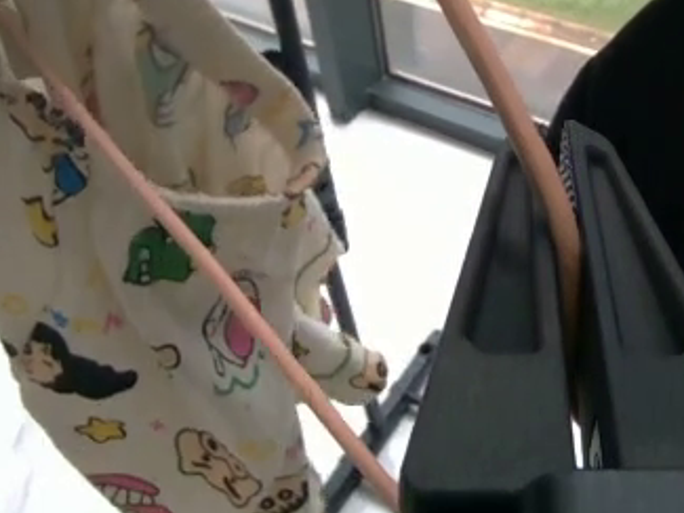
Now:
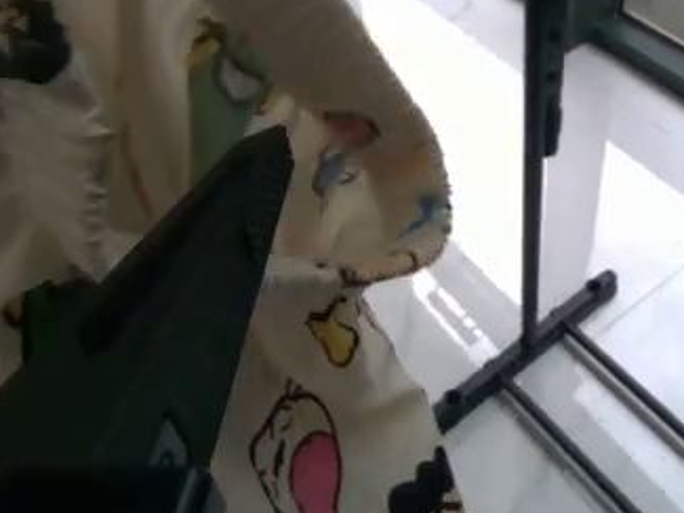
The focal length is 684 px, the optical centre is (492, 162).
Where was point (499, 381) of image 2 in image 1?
[358, 473]
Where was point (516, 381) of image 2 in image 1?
[375, 467]
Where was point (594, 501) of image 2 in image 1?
out of view
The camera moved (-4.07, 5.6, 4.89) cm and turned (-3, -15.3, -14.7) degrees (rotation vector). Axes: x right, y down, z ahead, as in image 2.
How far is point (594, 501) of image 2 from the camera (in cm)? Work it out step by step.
Same point in image 1: out of view, so can't triangulate
Estimated depth ≈ 95.0 cm
